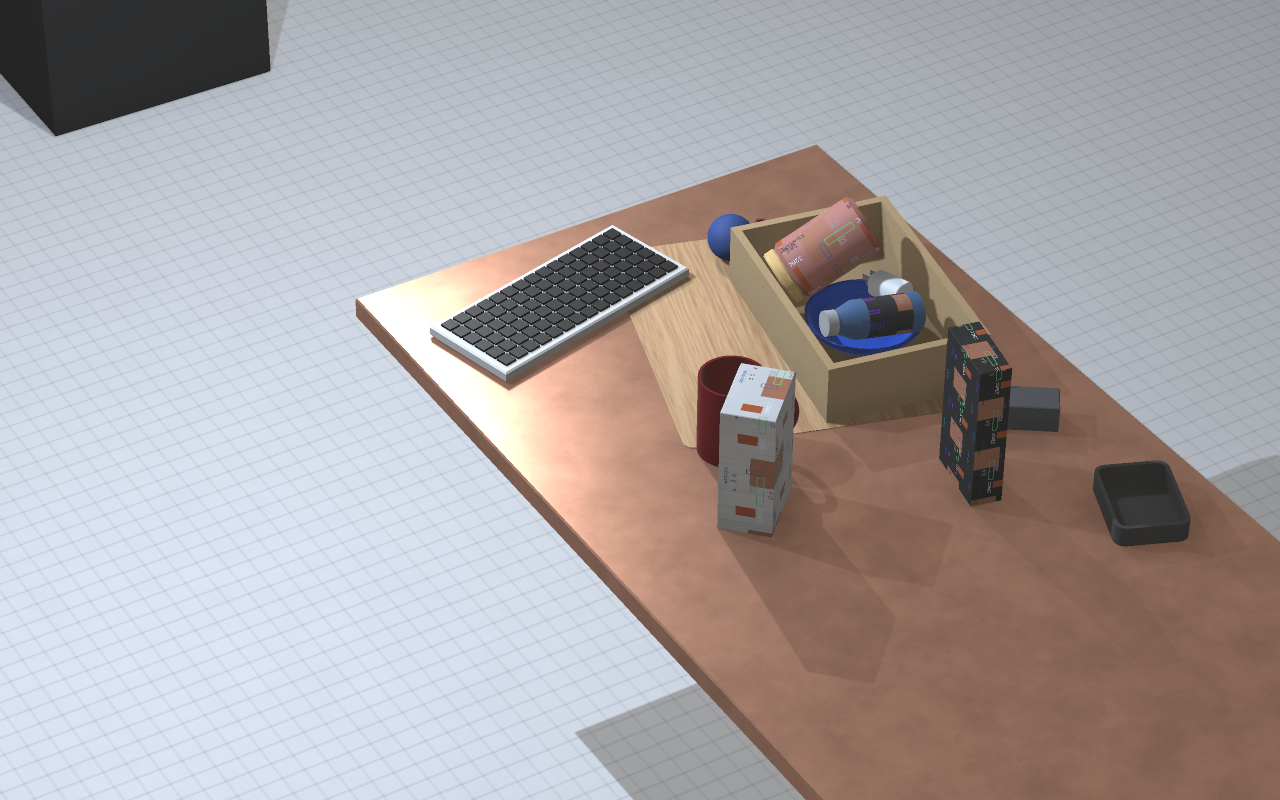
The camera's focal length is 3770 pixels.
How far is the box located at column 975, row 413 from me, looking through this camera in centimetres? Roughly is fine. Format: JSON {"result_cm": 409}
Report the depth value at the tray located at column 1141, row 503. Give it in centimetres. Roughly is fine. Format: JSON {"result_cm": 416}
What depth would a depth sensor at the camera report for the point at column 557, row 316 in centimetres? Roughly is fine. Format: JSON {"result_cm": 441}
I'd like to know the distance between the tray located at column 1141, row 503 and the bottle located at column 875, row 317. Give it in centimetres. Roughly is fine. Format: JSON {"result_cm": 38}
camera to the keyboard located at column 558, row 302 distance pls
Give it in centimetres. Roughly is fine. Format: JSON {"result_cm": 443}
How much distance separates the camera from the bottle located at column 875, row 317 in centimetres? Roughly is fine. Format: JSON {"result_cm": 431}
